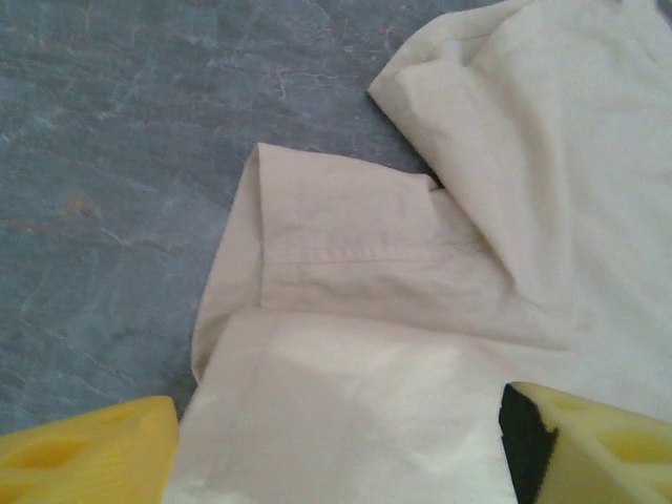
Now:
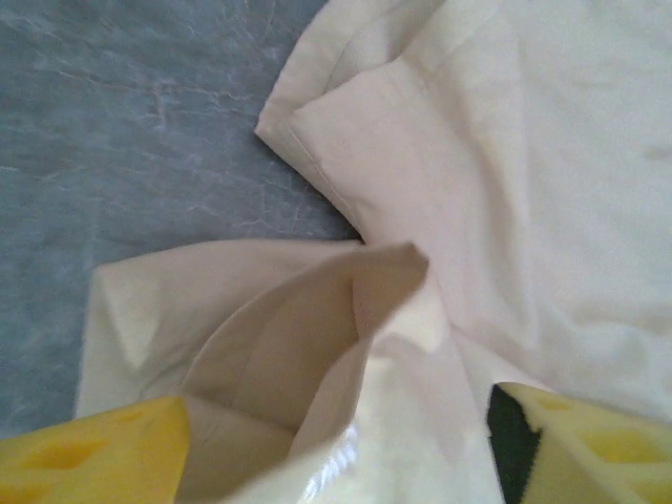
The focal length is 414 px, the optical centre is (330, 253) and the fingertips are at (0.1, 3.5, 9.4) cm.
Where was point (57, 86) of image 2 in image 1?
[220, 75]
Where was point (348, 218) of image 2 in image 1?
[416, 149]
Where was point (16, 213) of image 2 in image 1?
[199, 152]
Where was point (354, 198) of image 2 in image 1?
[432, 131]
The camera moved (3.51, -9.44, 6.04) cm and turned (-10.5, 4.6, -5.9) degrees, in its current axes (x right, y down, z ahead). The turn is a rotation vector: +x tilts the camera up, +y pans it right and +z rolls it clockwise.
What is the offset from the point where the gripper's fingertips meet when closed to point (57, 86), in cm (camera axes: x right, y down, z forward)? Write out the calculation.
Match in image 1: (220, 75)
Lens distortion: small
With the camera's turn undone = (220, 75) rotated by (10.5, -4.6, 5.9) degrees = (195, -44)
Parallax in x = 195 − 57 = 138 px
Pixels from centre = 195 − 330 = -135 px
Depth = (focal length × move right − pixels from centre × move ahead) ÷ parallax = (414 × 3.51 − (-135) × 6.04) ÷ 138 = (1453.14 − (-815.4)) ÷ 138 = 2268.54 ÷ 138 = 16.4 cm
Right of the camera ≈ -11.0 cm
Down from the camera ≈ -6.7 cm
From the fingertips = (right, down, depth) − fingertips = (-11.0, -6.7, 16.4) − (0.1, 3.5, 9.4) = (-11.1, -10.2, 7.0) cm
Would closing now pinch that exact spot? no
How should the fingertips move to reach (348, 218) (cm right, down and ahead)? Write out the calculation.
Match in image 1: (416, 149)
Lens distortion: small
With the camera's turn undone = (416, 149) rotated by (10.5, -4.6, 5.9) degrees = (401, 74)
Parallax in y = 74 − 218 = -144 px
Pixels from centre = 74 − 253 = -179 px
Depth = (focal length × move down − pixels from centre × move ahead) ÷ parallax = (414 × (-9.44) − (-179) × 6.04) ÷ (-144) = (-3908.16 − (-1081.16)) ÷ (-144) = -2827 ÷ (-144) = 19.6 cm
Right of the camera = (x − centre x) × depth ÷ focal length = (348 − 330) × 19.6 ÷ 414 = 0.9 cm
Down from the camera = (y − centre y) × depth ÷ focal length = (218 − 253) × 19.6 ÷ 414 = -1.7 cm
From the fingertips = (right, down, depth) − fingertips = (0.9, -1.7, 19.6) − (0.1, 3.5, 9.4) = (0.8, -5.2, 10.2) cm
Would closing now pinch that exact spot? no
